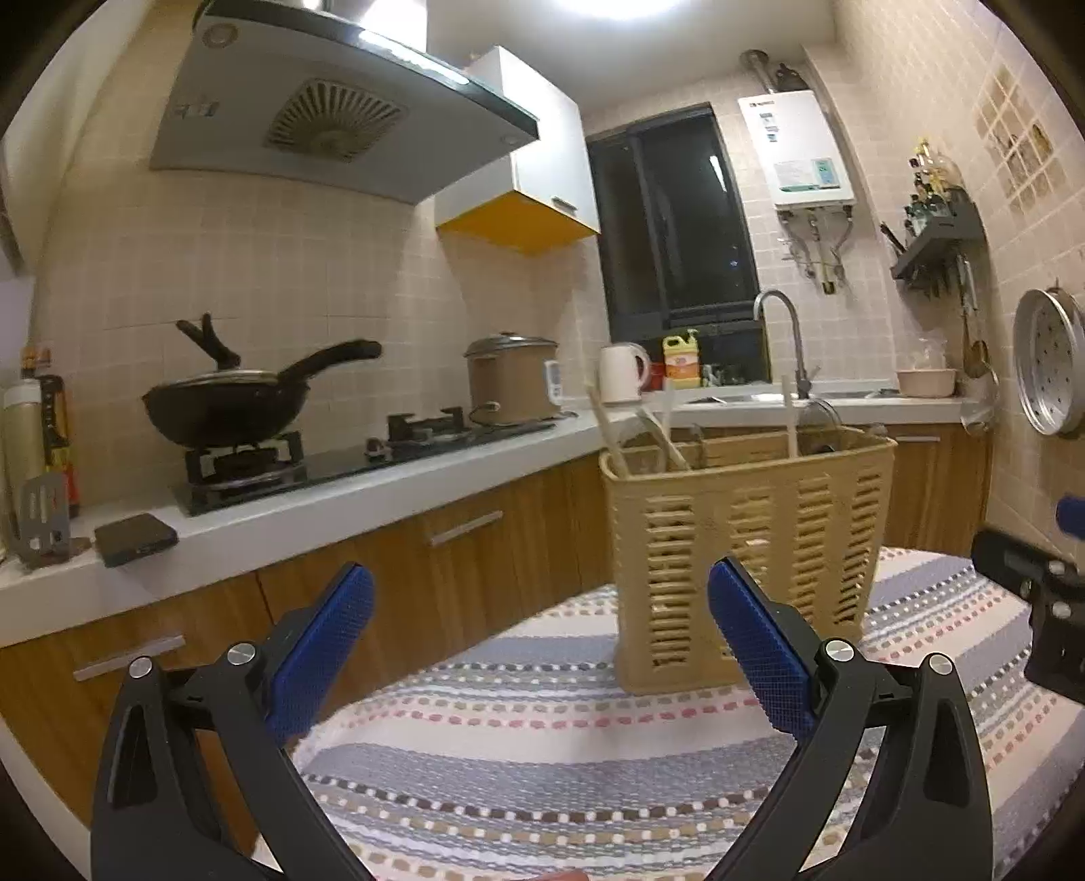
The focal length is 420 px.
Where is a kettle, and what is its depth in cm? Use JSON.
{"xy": [621, 373], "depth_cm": 156.2}
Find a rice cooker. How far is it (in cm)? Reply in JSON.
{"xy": [513, 380], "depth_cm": 111.4}
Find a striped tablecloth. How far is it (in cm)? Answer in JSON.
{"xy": [543, 760], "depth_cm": 18.7}
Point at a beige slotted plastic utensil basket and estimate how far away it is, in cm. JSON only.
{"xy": [746, 543], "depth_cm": 20.3}
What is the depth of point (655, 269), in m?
1.70
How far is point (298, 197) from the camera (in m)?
0.83
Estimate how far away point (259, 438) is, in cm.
54.1
